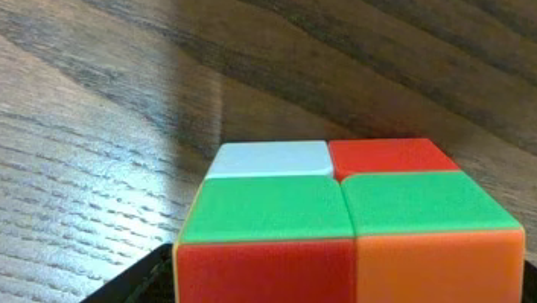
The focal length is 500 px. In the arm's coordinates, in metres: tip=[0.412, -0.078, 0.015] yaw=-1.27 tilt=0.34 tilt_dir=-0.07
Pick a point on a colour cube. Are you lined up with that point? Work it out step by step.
Colour cube: at (356, 273)
Going straight down, the gripper lands at: (322, 271)
Gap right in the image: about 0.003 m
Gap up in the image: about 0.012 m
Image right, in the arm's axes = (cos(yaw), sin(yaw)) = (cos(-1.27), sin(-1.27)) = (0.296, -0.955)
Image up, in the arm's axes = (-sin(yaw), cos(yaw)) = (0.955, 0.296)
Move = gap right * image right + gap up * image up = 0.003 * (0.296, -0.955) + 0.012 * (0.955, 0.296) = (0.012, 0.001) m
New position = tip + move = (0.412, -0.078) + (0.012, 0.001) = (0.424, -0.077) m
Length of the move = sqrt(0.012^2 + 0.001^2) = 0.012 m
Lined up (within 0.02 m)? 0.012 < 0.02, so yes
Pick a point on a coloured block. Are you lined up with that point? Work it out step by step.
Coloured block: at (409, 154)
Going straight down, the gripper lands at: (322, 271)
Gap right in the image: about 0.020 m
Gap up in the image: about 0.020 m
Image right, in the arm's axes = (cos(yaw), sin(yaw)) = (cos(-1.27), sin(-1.27)) = (0.296, -0.955)
Image up, in the arm's axes = (-sin(yaw), cos(yaw)) = (0.955, 0.296)
Move = gap right * image right + gap up * image up = 0.020 * (0.296, -0.955) + 0.020 * (0.955, 0.296) = (0.025, -0.013) m
New position = tip + move = (0.412, -0.078) + (0.025, -0.013) = (0.437, -0.091) m
Length of the move = sqrt(0.025^2 + (-0.013)^2) = 0.028 m
Lined up (within 0.02 m)? 0.028 >= 0.02, so no
